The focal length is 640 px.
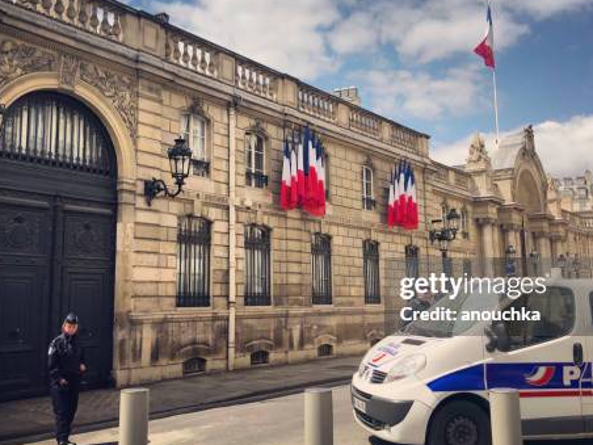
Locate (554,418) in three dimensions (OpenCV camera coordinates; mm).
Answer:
(2808, 2126, 6977)

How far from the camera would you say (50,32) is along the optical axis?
499 inches

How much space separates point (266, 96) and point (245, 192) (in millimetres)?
3136

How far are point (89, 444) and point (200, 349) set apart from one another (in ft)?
23.0

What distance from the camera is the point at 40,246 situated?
1266cm

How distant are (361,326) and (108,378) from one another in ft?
33.5

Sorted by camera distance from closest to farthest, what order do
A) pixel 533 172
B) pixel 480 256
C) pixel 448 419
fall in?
pixel 448 419, pixel 480 256, pixel 533 172

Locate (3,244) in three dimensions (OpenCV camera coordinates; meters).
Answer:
(-5.44, 0.41, 12.03)

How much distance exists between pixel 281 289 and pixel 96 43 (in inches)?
332

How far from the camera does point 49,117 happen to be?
1308cm

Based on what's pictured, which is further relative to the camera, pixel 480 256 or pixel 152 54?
pixel 480 256

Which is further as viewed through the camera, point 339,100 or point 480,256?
point 480,256

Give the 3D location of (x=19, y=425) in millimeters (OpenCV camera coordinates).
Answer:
(-4130, 3022, 9751)

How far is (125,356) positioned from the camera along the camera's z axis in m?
13.8

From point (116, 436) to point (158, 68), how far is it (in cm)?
875

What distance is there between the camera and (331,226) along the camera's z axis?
67.7 feet

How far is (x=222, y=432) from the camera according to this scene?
29.3 ft

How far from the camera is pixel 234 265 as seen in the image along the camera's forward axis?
16666mm

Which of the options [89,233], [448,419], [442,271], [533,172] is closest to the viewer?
[448,419]

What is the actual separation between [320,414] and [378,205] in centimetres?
1872

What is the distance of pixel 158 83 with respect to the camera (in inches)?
593

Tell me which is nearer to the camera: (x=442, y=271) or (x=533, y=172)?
(x=442, y=271)

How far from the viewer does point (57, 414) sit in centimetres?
810
